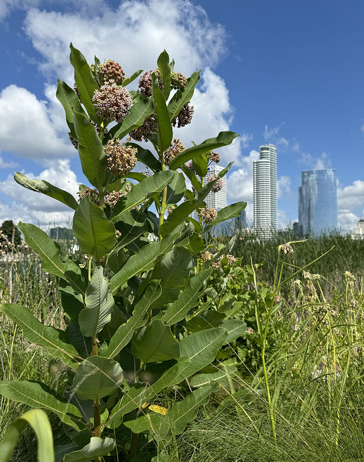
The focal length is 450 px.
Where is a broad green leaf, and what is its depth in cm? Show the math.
Pixel: (176, 373)
Edge pixels: (106, 424), (225, 330)
Span in pixels = √((225 − 106)² + (424 − 330)²) = 152 px
True span ≈ 22.0 cm
Depth = focal length × true span ÷ span in pixels = 450 × 22.0 ÷ 152 = 65.1 cm
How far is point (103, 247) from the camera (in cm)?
61.2
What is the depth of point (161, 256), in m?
0.67
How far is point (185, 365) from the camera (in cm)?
64.5
